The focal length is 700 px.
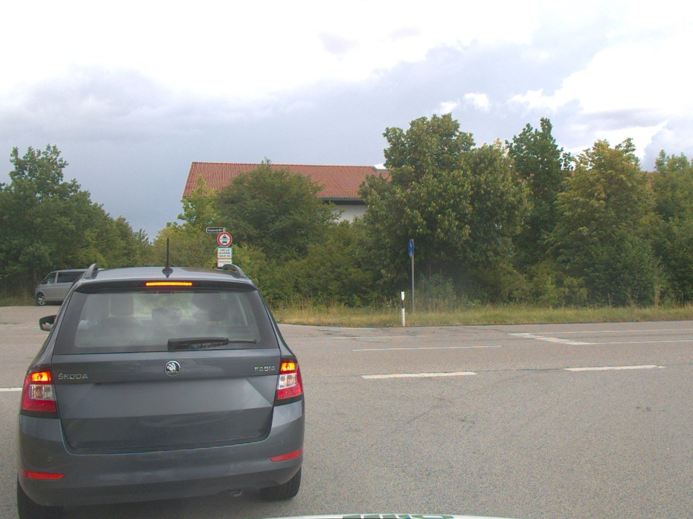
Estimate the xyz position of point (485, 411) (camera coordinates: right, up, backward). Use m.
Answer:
(1.46, -1.52, -7.31)

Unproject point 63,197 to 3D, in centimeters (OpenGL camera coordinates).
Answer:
(-1742, 367, -4348)

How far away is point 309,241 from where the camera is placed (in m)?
36.0

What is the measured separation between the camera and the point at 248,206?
35.1 metres

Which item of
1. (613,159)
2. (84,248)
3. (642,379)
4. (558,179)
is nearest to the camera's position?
(642,379)

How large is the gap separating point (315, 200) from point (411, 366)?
27.6 meters

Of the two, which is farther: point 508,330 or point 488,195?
point 488,195

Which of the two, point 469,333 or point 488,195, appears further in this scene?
point 488,195

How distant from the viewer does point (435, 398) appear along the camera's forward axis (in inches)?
317

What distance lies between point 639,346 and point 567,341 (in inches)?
71.3

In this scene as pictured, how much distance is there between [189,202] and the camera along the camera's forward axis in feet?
136

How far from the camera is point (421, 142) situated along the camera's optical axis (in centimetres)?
3014

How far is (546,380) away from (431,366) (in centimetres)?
197

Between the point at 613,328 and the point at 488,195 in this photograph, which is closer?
the point at 613,328

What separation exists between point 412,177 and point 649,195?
11.1 meters

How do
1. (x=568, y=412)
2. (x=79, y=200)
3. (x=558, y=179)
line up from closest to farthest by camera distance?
1. (x=568, y=412)
2. (x=558, y=179)
3. (x=79, y=200)

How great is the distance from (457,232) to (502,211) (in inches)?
96.8

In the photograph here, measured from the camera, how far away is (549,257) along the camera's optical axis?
1358 inches

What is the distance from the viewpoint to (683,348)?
1274 centimetres

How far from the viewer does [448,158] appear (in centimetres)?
3087

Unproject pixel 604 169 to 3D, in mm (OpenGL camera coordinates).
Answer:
(11980, 3979, -32246)

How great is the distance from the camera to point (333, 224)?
38.1 metres

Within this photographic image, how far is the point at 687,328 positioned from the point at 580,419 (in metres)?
13.2
